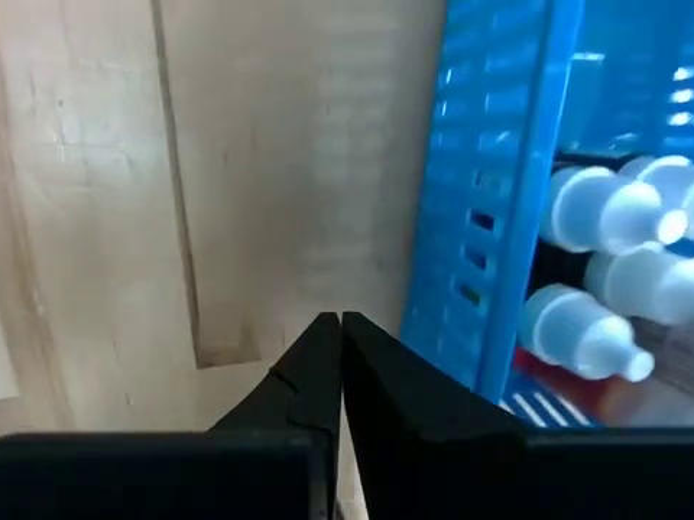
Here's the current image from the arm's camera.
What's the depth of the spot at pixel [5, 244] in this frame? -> In this image, the depth of the spot at pixel [5, 244] is roughly 4.0 inches.
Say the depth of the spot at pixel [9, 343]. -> Looking through the camera, the spot at pixel [9, 343] is about 4.2 inches away.
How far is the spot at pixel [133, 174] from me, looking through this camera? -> From the viewpoint of this photo, the spot at pixel [133, 174] is 4.2 inches away.
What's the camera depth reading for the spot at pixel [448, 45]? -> In camera coordinates, the spot at pixel [448, 45] has a depth of 4.6 inches.
